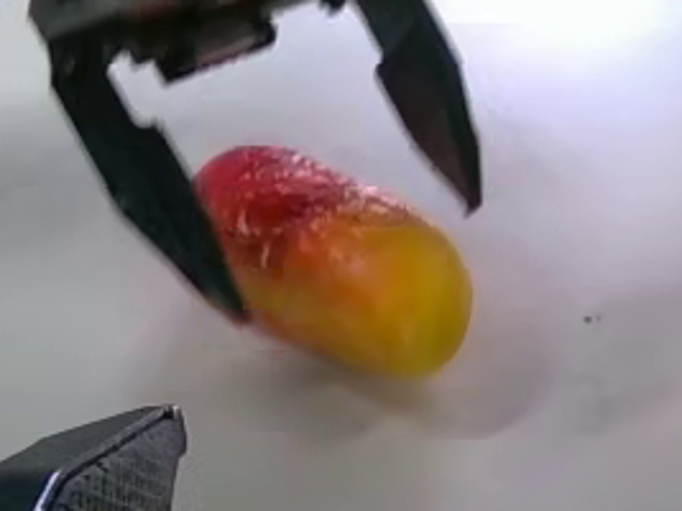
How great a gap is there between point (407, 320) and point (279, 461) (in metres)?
0.053

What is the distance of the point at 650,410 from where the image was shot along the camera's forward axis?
27.9 centimetres

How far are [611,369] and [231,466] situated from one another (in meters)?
0.114

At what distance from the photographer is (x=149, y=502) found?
9.3cm

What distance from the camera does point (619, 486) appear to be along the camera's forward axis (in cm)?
25.7

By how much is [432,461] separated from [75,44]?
0.138m

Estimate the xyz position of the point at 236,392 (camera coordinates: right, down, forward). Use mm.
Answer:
(-30, 40, 297)

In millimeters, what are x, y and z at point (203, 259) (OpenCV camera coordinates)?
(-34, 1, 261)

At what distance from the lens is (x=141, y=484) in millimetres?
92

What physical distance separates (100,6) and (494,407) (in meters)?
0.145

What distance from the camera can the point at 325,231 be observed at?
10.70 inches

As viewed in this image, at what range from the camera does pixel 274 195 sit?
0.940 ft

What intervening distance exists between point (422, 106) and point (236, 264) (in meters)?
0.071

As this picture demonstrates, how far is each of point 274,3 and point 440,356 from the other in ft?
0.347

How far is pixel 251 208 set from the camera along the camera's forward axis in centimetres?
28.8

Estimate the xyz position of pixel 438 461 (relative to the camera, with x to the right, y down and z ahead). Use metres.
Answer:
(0.026, 0.056, 0.270)

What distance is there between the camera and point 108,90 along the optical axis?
260 millimetres

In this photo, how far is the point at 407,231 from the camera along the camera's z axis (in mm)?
271
